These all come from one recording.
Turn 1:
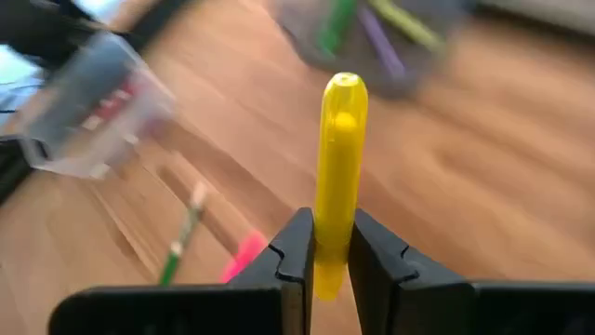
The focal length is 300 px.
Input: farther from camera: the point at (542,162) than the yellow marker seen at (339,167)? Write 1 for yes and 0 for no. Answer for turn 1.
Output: 1
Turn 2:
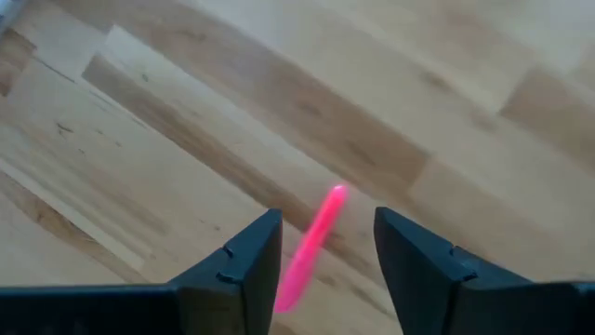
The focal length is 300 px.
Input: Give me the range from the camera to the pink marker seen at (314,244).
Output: 19.0cm
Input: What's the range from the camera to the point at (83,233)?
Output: 20.7cm
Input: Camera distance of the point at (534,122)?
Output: 18.5cm
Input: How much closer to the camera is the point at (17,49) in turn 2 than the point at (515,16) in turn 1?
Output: 13.9cm
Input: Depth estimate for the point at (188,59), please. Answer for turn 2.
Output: 20.2cm
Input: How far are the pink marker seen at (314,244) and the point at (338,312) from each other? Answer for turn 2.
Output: 4.7cm
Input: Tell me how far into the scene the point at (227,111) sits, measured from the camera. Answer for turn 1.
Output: 43.4cm
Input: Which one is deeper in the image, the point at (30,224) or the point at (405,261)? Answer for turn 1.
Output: the point at (30,224)
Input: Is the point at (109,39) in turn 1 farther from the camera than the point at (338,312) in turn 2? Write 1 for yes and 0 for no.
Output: 1
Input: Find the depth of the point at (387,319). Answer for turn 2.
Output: 19.1cm
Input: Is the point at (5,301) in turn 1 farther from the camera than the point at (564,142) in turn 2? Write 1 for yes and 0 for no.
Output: 1
